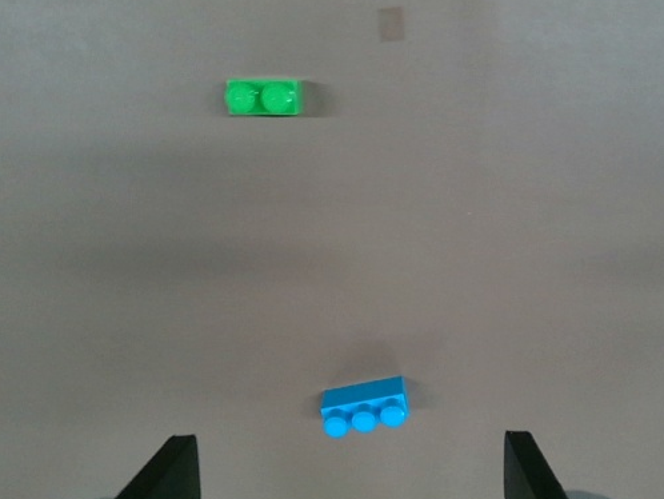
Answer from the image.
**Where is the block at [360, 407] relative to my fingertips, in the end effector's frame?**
2.0cm left; 15.0cm down; 39.6cm forward

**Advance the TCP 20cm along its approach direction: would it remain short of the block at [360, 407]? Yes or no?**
yes

